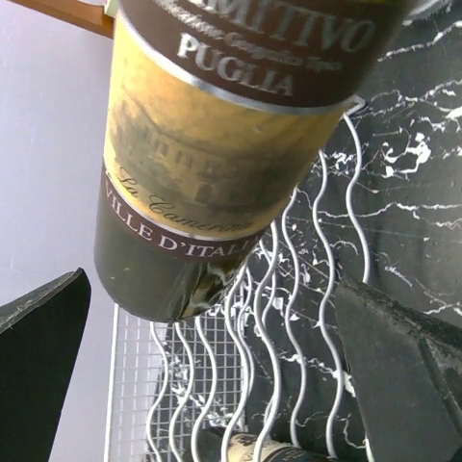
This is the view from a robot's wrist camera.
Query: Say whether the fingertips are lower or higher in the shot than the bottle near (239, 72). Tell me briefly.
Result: The fingertips are lower in the shot.
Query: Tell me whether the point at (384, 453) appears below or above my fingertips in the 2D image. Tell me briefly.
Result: In the 2D image, the point at (384, 453) is below the fingertips.
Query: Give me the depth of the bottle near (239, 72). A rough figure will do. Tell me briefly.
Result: Approximately 0.09 m.
